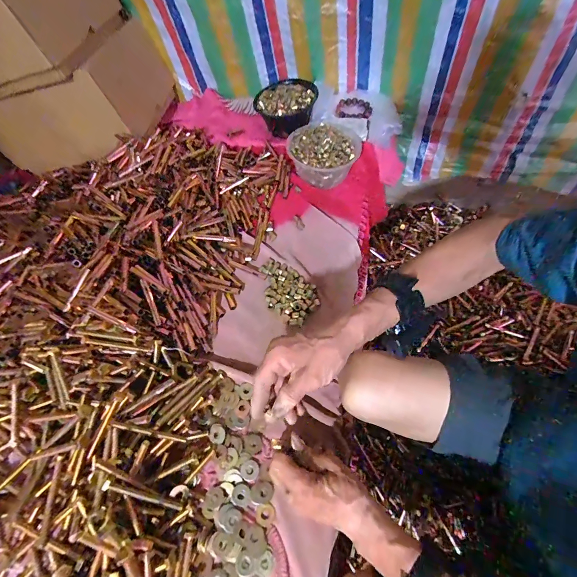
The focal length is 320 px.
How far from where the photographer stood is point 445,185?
110.0cm

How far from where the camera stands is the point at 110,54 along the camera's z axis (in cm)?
85.6

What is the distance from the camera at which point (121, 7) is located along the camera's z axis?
2.540 feet

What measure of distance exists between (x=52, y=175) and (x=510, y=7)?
4.021 ft

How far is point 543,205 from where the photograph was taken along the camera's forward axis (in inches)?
42.60

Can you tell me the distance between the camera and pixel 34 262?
622mm

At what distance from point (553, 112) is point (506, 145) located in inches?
4.69

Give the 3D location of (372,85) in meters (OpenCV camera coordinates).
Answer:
(0.232, -0.559, 0.869)

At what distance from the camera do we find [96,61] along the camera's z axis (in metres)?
0.858

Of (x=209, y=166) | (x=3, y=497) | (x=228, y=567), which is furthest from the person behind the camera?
(x=209, y=166)

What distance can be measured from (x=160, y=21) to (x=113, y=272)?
692mm

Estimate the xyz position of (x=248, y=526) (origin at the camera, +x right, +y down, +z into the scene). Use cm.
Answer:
(-5.1, 30.0, 39.7)

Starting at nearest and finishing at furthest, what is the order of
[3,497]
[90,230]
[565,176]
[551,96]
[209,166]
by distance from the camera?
[3,497] < [90,230] < [209,166] < [551,96] < [565,176]

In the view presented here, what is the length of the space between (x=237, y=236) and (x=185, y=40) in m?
0.585

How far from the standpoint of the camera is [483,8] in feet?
2.501

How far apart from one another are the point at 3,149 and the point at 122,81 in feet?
1.246

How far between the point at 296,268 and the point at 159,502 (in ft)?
1.361

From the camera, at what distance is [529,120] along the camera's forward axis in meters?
0.813

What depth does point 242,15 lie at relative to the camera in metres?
0.737

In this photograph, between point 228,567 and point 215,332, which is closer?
point 228,567

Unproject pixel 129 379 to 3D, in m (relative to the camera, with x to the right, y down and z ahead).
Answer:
(-0.238, 0.137, 0.473)

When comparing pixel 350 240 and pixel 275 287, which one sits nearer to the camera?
pixel 275 287

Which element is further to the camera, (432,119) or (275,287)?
(432,119)
